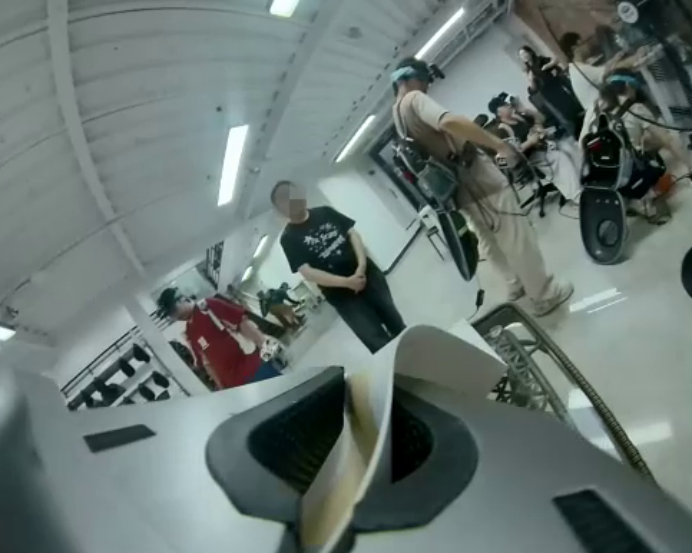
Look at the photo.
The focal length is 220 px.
Which is the far one, point (x=268, y=69) or point (x=207, y=156)?
Answer:
point (x=207, y=156)
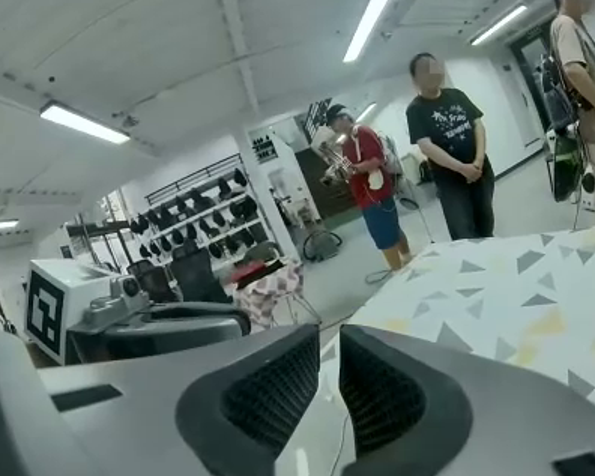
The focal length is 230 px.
Which is the far one, point (x=314, y=92) or point (x=226, y=83)?
Answer:
point (x=314, y=92)
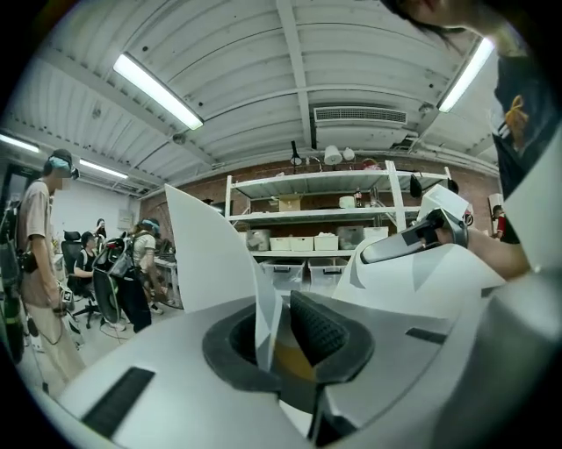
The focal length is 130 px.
Which is the far one, point (x=297, y=138) or point (x=353, y=144)?
Answer:
point (x=297, y=138)
